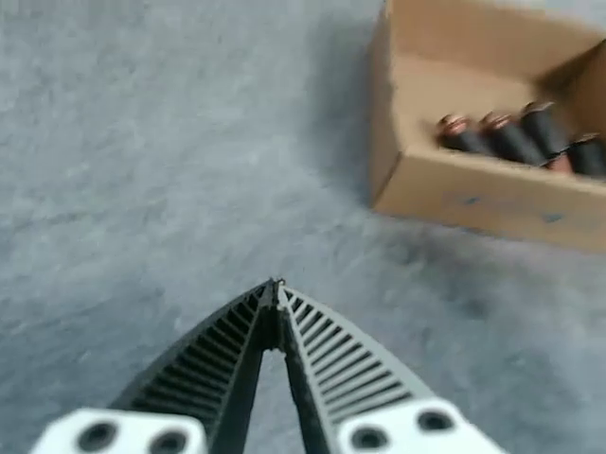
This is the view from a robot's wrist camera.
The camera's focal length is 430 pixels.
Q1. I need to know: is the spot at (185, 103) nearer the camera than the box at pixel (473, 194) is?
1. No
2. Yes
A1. 1.

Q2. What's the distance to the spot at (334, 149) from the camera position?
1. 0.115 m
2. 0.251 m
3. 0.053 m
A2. 2.

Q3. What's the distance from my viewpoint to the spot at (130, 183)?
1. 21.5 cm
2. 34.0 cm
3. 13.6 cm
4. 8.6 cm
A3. 1.

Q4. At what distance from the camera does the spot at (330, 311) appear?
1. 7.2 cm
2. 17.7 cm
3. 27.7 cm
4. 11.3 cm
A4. 4.

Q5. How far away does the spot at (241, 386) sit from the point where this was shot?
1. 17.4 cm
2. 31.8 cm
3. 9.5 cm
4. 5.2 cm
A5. 3.

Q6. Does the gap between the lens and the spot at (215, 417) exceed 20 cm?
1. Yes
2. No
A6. 2.

